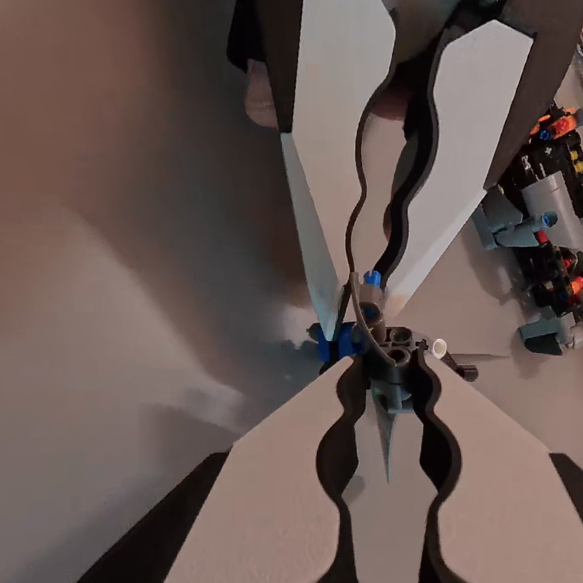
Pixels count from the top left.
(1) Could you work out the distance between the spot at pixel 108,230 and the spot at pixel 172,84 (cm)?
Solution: The distance is about 6.3 centimetres.
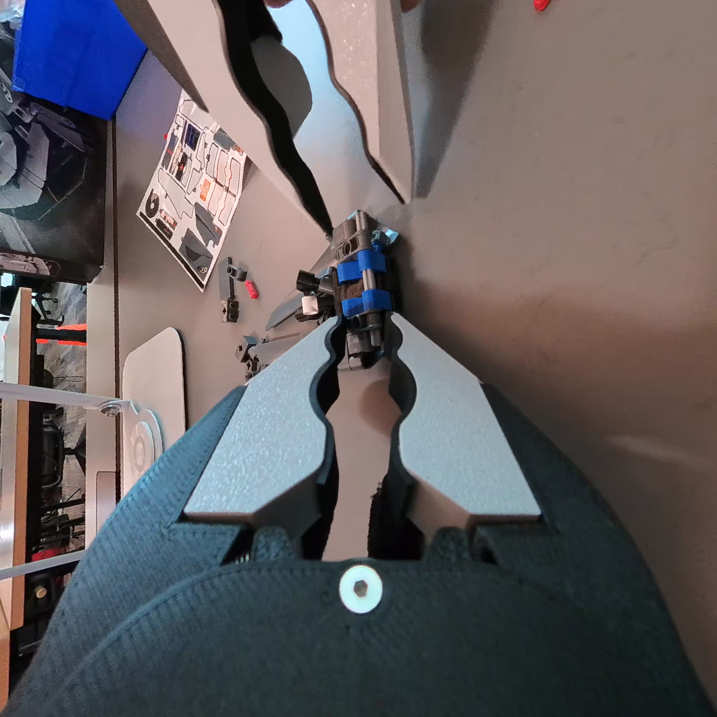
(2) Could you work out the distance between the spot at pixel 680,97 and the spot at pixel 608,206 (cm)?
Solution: The distance is about 3.1 centimetres.
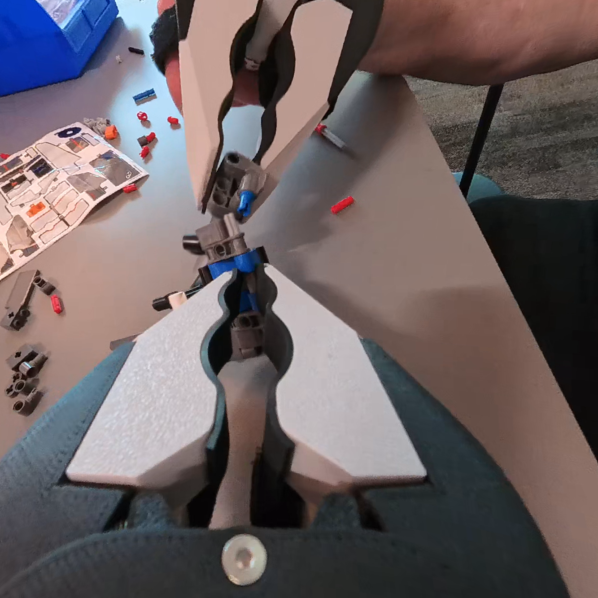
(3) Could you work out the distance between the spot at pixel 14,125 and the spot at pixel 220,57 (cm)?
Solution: The distance is about 40.1 centimetres.
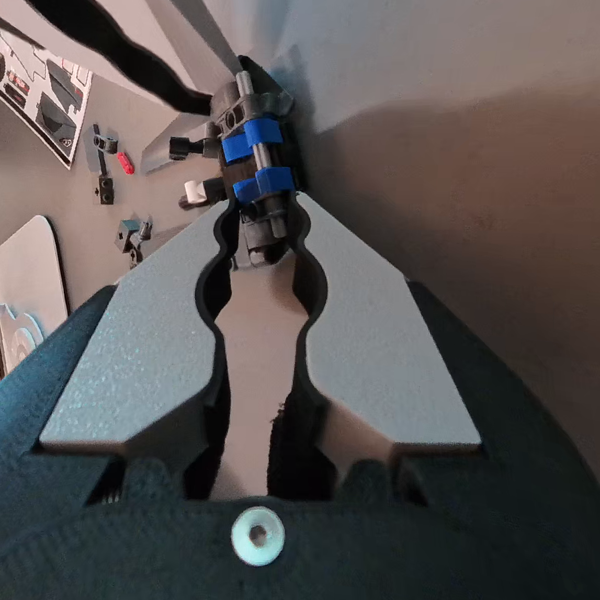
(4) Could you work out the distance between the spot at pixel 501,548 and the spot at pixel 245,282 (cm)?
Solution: The distance is about 13.9 centimetres.
